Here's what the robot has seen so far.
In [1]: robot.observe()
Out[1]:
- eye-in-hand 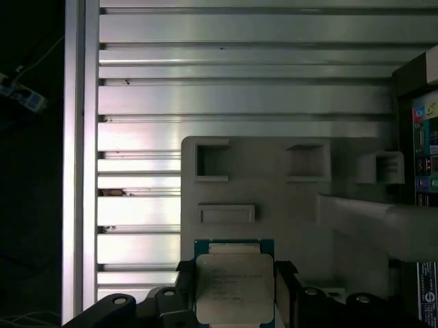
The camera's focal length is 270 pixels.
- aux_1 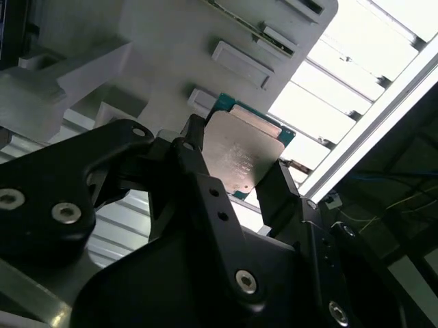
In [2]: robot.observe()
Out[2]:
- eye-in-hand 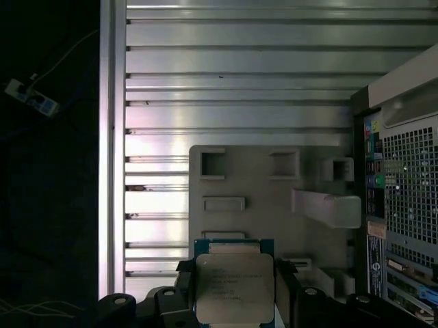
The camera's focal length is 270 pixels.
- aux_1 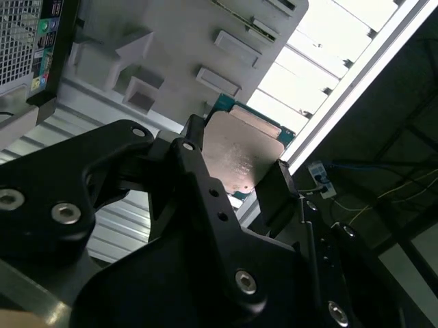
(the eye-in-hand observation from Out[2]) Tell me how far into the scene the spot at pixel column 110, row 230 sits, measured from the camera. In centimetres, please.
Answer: ~37.5 cm
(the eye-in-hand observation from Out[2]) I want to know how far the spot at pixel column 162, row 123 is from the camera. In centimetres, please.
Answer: ~38.0 cm
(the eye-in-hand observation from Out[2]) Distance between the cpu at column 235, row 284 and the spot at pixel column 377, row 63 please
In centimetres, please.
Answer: ~39.0 cm
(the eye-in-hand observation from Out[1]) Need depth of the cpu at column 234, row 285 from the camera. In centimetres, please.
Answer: ~14.2 cm
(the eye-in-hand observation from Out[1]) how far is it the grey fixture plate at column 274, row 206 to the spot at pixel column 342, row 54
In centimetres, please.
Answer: ~18.2 cm
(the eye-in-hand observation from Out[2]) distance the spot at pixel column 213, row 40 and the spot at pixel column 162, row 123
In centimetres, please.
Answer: ~14.0 cm
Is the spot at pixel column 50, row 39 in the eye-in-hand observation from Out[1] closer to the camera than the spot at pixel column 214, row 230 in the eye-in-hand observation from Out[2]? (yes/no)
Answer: no
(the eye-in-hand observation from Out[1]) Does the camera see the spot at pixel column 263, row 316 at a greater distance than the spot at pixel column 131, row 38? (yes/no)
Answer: no
